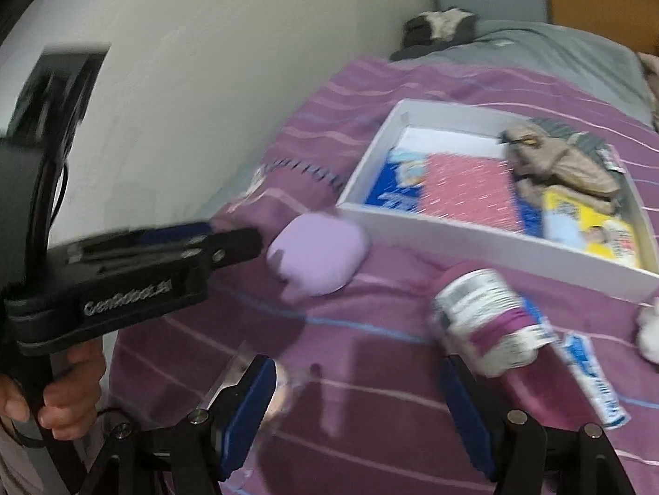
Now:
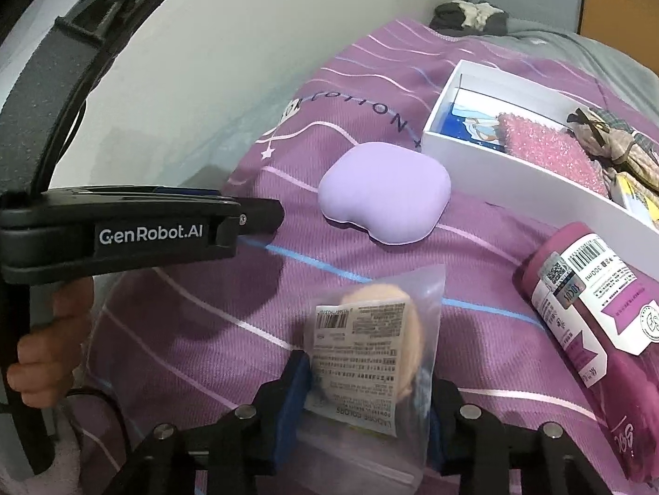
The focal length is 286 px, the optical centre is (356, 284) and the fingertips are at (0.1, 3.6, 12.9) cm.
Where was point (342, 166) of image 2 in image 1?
[280, 241]
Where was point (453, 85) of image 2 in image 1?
[389, 132]
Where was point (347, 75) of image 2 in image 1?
[302, 136]
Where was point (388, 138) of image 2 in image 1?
[323, 204]
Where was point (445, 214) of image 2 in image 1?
[363, 264]
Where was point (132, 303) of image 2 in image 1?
[141, 339]
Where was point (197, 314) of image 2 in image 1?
[193, 343]
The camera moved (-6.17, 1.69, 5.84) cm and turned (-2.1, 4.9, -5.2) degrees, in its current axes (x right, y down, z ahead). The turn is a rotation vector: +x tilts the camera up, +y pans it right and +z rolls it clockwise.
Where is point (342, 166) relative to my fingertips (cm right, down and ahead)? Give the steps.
Same point in image 1: (280, 241)
Lens distortion: small
Without the rotation = (280, 241) rotated by (2.1, -4.9, 5.2) degrees = (257, 221)
Shift in x = 257 - 342 = -85 px
Pixels from centre = 257 - 356 = -99 px
Depth = (focal length * move right - pixels from centre * move ahead) / shift = (286 * (-6.17) - (-99) * 5.84) / (-85) = (-1764.62 - (-578.16)) / (-85) = -1186.46 / (-85) = 14.0 cm
Right of the camera ~ -0.7 cm
Down from the camera ~ -6.0 cm
From the fingertips = (right, down, depth) - fingertips = (-0.7, -6.0, 14.0) - (0.1, 3.6, 12.9) = (-0.8, -9.6, 1.1) cm
Is that point where the fingertips would close? no
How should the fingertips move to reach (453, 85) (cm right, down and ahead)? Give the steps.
Same point in image 1: (389, 132)
Lens distortion: too large to triangulate
Estimated depth ~ 19.7 cm
Right of the camera ~ 8.6 cm
Down from the camera ~ -17.5 cm
From the fingertips = (right, down, depth) - fingertips = (8.6, -17.5, 19.7) - (0.1, 3.6, 12.9) = (8.5, -21.1, 6.8) cm
Is that point where the fingertips would close? no
